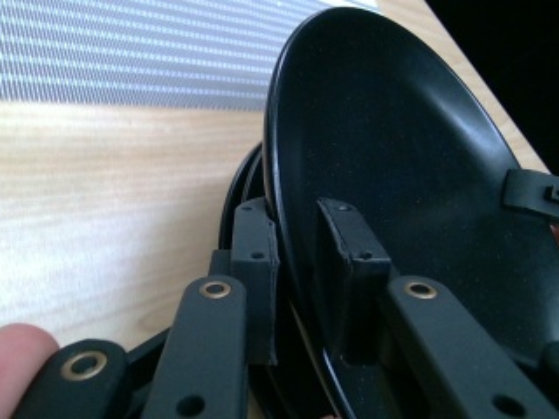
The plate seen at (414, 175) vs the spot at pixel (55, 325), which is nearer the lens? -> The spot at pixel (55, 325)
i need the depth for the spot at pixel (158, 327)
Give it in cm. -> 15.1 cm
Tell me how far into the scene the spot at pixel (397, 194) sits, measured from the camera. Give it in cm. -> 19.4 cm
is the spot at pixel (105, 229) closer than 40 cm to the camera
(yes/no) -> Yes
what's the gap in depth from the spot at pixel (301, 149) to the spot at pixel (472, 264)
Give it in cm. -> 4.0 cm
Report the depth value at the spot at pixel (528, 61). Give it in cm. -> 109.6 cm
